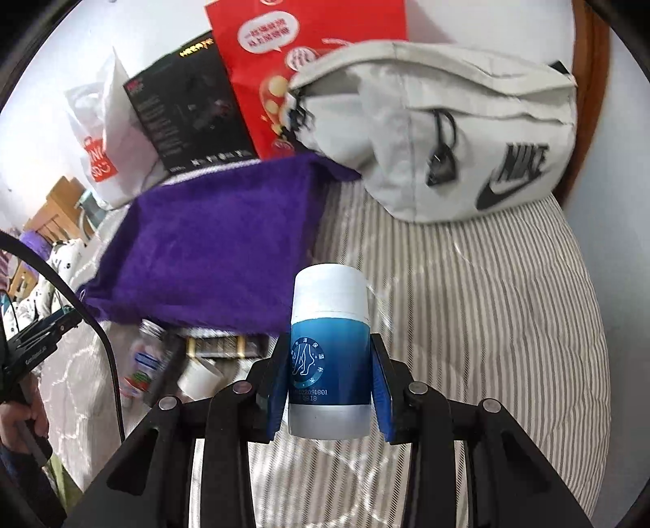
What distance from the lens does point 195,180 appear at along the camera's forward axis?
0.310 meters

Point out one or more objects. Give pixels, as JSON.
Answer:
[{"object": "red paper bag", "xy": [305, 61]}]

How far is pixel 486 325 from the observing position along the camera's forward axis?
0.186 metres

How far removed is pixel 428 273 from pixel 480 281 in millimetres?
54

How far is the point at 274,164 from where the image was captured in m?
0.288

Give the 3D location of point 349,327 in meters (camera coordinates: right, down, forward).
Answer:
(0.008, 0.020, 0.095)

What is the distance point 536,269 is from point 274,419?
27.9cm

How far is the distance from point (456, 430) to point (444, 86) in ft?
0.743

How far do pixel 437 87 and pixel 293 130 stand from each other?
0.212 meters

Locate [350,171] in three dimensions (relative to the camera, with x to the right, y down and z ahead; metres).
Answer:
(0.024, -0.129, 0.287)

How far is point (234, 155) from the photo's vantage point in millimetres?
366

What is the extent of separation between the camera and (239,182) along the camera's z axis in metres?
0.307

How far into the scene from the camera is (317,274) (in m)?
0.107

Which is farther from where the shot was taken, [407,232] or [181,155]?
[181,155]

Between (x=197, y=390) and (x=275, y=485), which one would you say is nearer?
(x=275, y=485)

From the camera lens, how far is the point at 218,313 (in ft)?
0.609

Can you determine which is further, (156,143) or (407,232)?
(156,143)

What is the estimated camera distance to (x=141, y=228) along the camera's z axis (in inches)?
12.80
